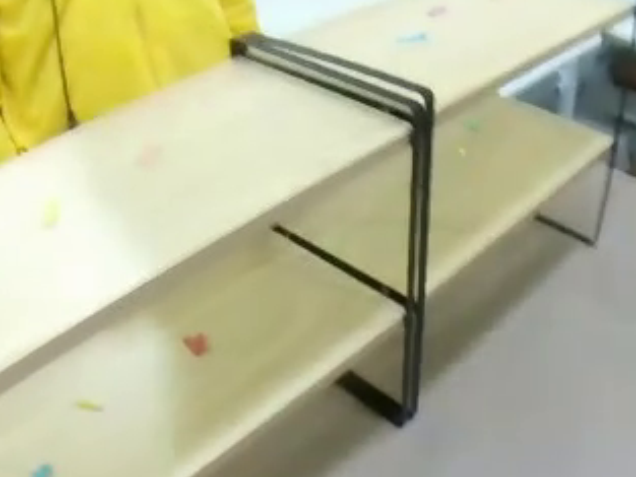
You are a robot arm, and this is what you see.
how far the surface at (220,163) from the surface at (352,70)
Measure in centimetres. 14.3 cm
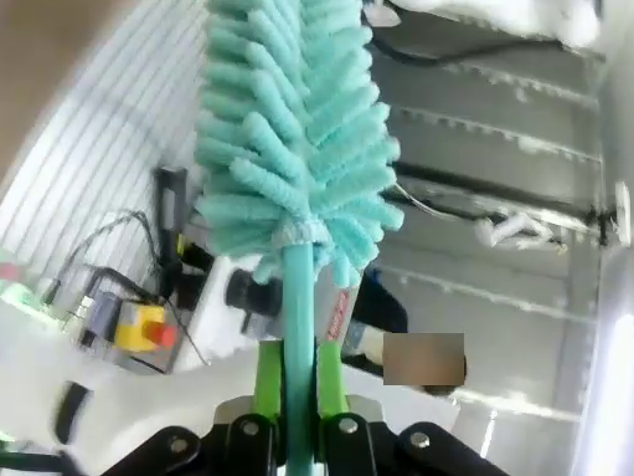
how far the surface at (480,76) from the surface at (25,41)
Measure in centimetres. 356.4 cm
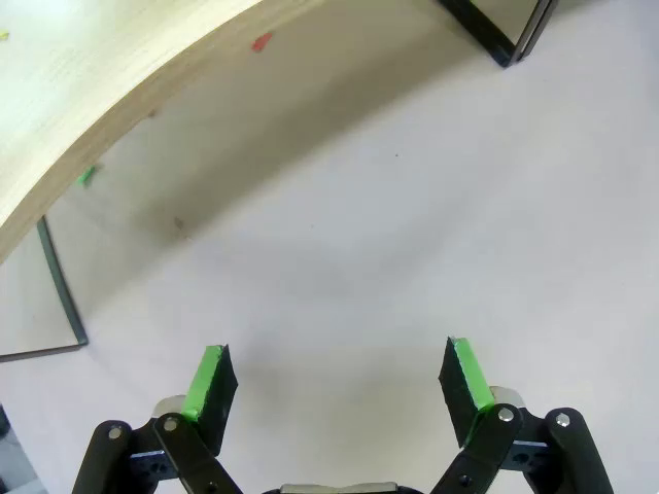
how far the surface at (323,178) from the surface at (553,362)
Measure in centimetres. 20.3 cm
